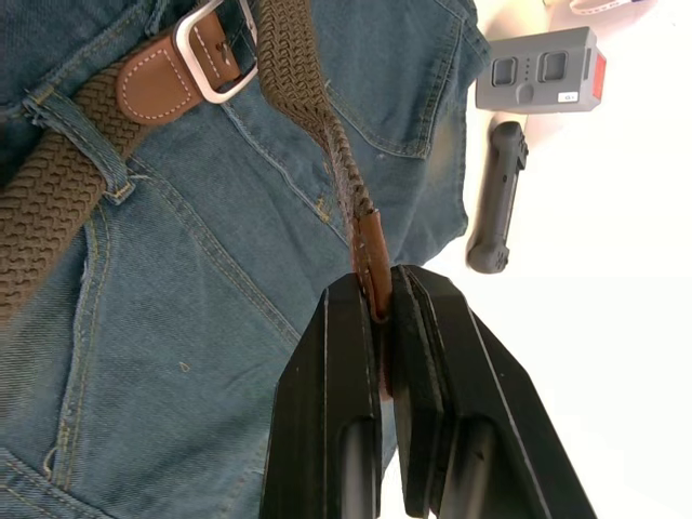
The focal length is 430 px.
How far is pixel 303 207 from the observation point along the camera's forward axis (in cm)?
28.4

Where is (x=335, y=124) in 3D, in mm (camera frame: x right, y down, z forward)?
(-3, -35, 116)

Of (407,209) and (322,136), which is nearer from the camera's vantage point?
(322,136)

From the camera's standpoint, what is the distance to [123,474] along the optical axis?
22.1cm

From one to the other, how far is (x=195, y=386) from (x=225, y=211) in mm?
104

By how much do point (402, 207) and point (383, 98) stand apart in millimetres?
93

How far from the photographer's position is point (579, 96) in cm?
48.9

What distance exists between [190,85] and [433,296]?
174 millimetres

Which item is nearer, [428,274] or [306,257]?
[428,274]

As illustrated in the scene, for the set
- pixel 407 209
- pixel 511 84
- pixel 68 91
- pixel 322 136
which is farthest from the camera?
pixel 511 84

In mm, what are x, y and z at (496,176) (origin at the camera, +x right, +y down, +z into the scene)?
(210, -108, 607)

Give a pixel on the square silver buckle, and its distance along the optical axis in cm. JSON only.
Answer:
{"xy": [213, 54], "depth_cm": 20.0}

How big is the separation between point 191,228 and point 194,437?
0.410 ft

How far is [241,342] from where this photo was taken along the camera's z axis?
0.271m

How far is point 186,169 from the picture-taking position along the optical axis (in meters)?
0.215

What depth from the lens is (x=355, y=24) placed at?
324mm

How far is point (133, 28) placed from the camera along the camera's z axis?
17.8cm

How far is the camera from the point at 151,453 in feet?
0.760
